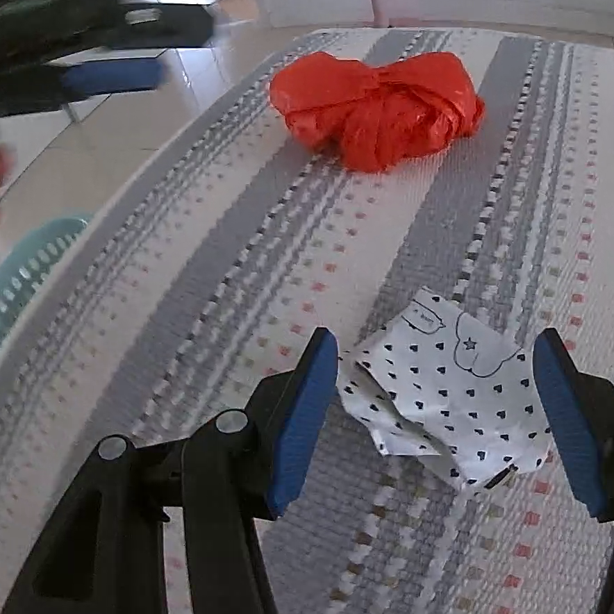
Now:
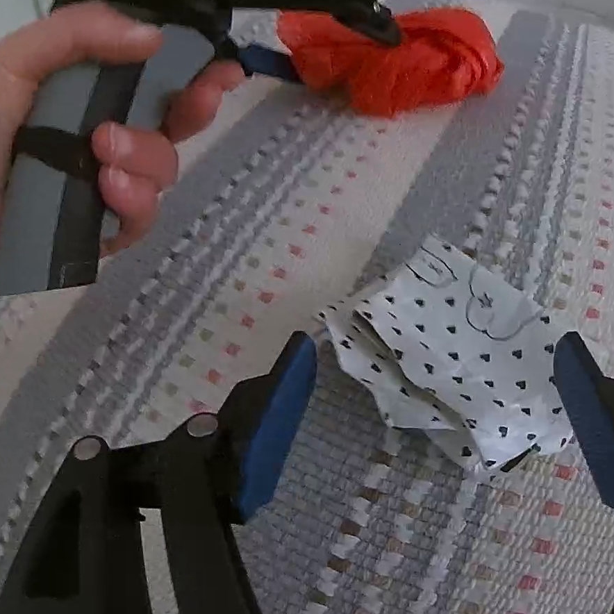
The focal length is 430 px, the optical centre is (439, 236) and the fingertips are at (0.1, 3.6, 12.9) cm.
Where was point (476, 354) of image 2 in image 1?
[462, 390]
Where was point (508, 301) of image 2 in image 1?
[490, 343]
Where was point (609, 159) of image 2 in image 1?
[590, 189]
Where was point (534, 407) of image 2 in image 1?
[512, 433]
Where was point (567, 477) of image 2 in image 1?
[544, 492]
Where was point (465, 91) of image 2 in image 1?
[445, 141]
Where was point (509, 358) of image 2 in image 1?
[491, 392]
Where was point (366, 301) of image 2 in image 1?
[366, 352]
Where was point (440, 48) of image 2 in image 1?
[417, 102]
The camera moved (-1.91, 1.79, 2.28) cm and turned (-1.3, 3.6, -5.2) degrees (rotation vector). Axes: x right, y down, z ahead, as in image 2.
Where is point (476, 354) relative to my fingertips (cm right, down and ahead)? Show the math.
Same point in image 1: (462, 390)
Lens distortion: small
With the camera's turn undone = (462, 390) rotated by (1.3, -3.6, 5.2) degrees = (421, 379)
Shift in x = 421 - 476 = -55 px
Pixels from centre = 421 - 439 = -18 px
Depth = (focal length × move right - pixels from centre × move ahead) / shift = (430 × (-1.91) - (-18) × 2.28) / (-55) = (-821.3 - (-41.04)) / (-55) = -780.26 / (-55) = 14.2 cm
Right of the camera = (x - centre x) × depth / focal length = (476 - 439) × 14.2 / 430 = 1.2 cm
Down from the camera = (y - centre y) × depth / focal length = (354 - 236) × 14.2 / 430 = 3.9 cm
Offset = (right, down, depth) - fingertips = (1.2, 3.9, 14.2) - (0.1, 3.6, 12.9) = (1.1, 0.3, 1.3) cm
Would closing now pinch that exact spot? maybe
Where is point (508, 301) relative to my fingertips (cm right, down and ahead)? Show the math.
Same point in image 1: (490, 343)
Lens distortion: small
With the camera's turn undone = (490, 343) rotated by (1.3, -3.6, 5.2) degrees = (453, 335)
Shift in x = 453 - 508 = -55 px
Pixels from centre = 453 - 439 = 14 px
Depth = (focal length × move right - pixels from centre × move ahead) / shift = (430 × (-1.91) - 14 × 2.28) / (-55) = (-821.3 - 31.92) / (-55) = -853.22 / (-55) = 15.5 cm
Right of the camera = (x - centre x) × depth / focal length = (508 - 439) × 15.5 / 430 = 2.5 cm
Down from the camera = (y - centre y) × depth / focal length = (301 - 236) × 15.5 / 430 = 2.3 cm
Offset = (right, down, depth) - fingertips = (2.5, 2.3, 15.5) - (0.1, 3.6, 12.9) = (2.4, -1.3, 2.6) cm
Would closing now pinch that exact spot? no
